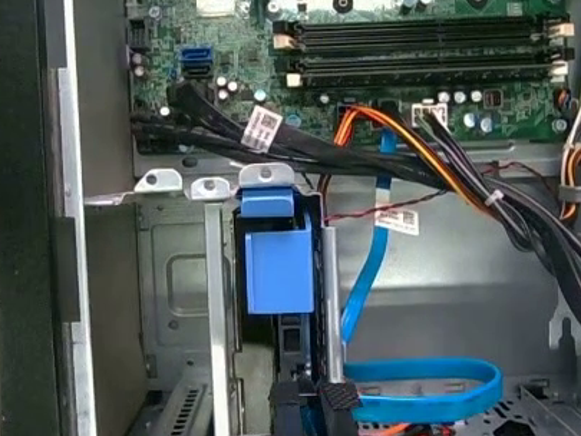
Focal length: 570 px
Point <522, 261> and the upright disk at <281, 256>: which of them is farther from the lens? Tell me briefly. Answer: Point <522, 261> is further away.
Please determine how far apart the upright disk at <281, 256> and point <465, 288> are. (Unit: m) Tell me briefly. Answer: That's roughly 0.198 meters.
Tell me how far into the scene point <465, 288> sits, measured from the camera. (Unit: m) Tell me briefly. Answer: Roughly 0.345 meters.
